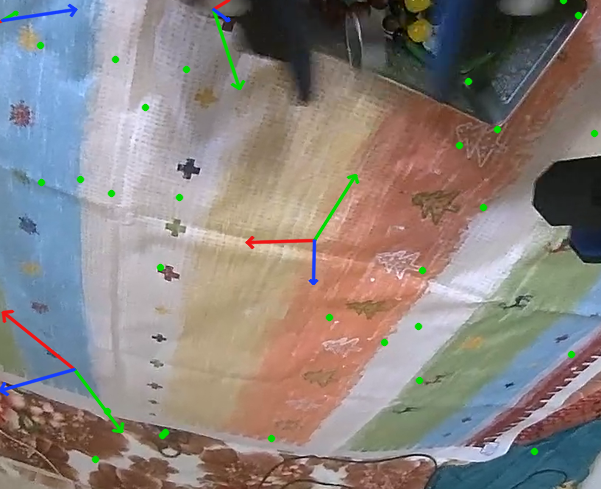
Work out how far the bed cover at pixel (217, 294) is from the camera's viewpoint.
41.7 centimeters

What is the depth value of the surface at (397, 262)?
39.1 centimeters

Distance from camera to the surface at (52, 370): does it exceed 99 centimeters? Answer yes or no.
No

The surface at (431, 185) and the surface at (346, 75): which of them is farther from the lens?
The surface at (431, 185)

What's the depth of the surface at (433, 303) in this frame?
43.1 centimeters

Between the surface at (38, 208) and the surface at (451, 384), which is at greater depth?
The surface at (451, 384)

